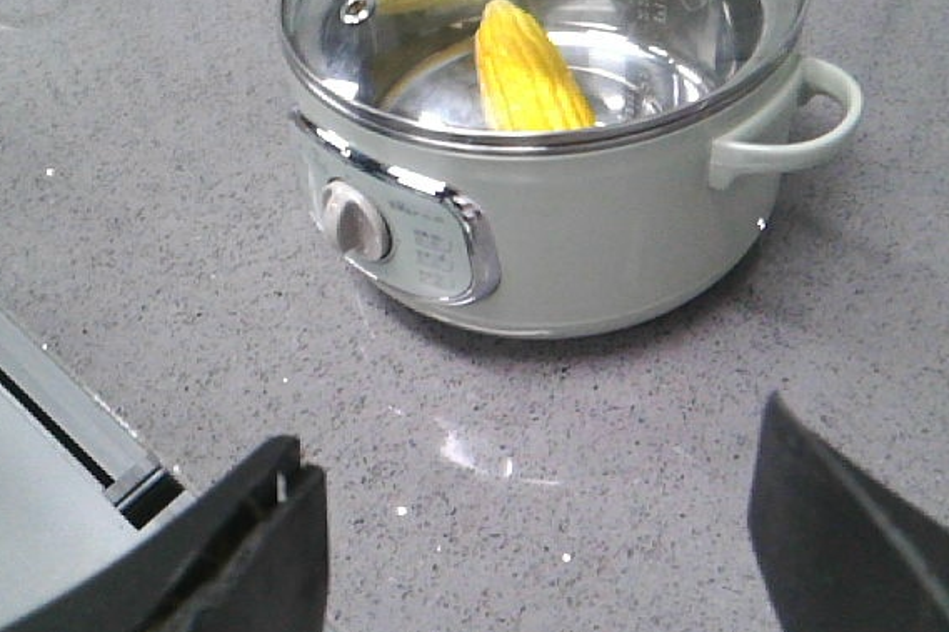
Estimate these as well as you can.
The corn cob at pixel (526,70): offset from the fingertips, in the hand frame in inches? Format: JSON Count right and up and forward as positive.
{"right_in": 0, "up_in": 1, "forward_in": 13}
